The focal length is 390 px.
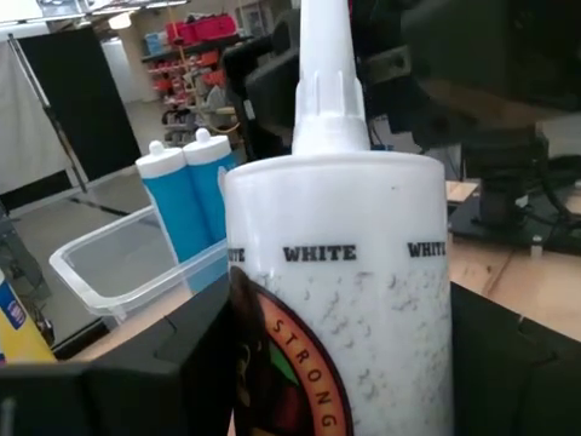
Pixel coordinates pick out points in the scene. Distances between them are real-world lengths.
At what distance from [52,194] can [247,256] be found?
4.821 meters

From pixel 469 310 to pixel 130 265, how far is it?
0.445 metres

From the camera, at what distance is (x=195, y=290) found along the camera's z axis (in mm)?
334

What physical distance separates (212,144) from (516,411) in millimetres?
370

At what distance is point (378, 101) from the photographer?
0.161 metres

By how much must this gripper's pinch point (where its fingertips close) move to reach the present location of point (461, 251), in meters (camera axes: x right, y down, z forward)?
(0.214, 0.024, 0.401)

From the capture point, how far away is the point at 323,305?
0.066 meters

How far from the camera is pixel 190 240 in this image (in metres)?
0.422

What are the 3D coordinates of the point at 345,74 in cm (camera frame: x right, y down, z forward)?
(1.2, -3.1, 8.3)

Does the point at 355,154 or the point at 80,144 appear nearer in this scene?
the point at 355,154

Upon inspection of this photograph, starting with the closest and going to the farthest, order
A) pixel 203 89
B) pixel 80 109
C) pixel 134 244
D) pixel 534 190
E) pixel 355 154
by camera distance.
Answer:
pixel 355 154
pixel 134 244
pixel 534 190
pixel 203 89
pixel 80 109

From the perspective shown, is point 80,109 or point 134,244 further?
point 80,109

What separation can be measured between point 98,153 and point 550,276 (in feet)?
15.436

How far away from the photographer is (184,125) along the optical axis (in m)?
3.138

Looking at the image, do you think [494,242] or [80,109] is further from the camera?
[80,109]

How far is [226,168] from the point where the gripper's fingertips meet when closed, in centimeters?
31.5

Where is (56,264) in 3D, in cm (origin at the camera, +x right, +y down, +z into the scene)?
(-22.7, 4.5, 38.0)

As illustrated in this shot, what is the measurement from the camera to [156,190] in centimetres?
39.4

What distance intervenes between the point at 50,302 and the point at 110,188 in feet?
7.308

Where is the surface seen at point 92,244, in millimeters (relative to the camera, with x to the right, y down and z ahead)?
(-216, 29, 430)

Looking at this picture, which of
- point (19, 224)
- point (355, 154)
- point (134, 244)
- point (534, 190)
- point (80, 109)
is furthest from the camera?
point (80, 109)

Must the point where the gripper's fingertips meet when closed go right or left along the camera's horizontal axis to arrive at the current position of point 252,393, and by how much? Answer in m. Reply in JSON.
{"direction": "left", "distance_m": 0.019}

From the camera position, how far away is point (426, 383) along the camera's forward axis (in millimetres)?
71

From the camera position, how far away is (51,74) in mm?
3983

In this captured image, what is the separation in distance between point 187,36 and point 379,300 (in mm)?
3044

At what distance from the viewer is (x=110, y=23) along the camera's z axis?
434.7 cm

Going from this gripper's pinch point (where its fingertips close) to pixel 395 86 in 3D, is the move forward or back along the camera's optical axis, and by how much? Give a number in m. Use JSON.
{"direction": "forward", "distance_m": 0.044}
